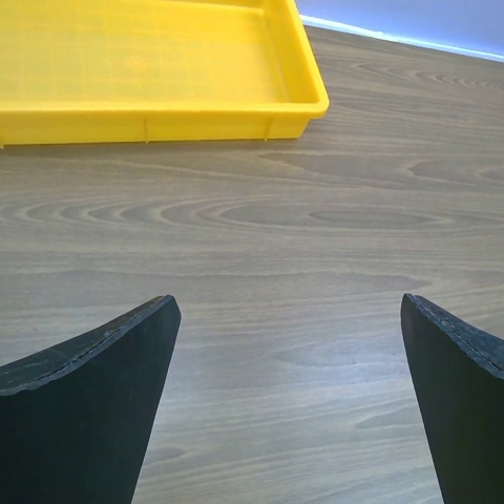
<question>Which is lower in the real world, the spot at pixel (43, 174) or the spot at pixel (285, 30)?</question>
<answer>The spot at pixel (43, 174).</answer>
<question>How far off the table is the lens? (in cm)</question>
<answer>Around 36.5 cm.</answer>
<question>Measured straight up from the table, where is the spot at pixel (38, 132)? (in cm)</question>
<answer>Around 2.6 cm.</answer>
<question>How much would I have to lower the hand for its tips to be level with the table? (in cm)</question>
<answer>Around 22.7 cm.</answer>
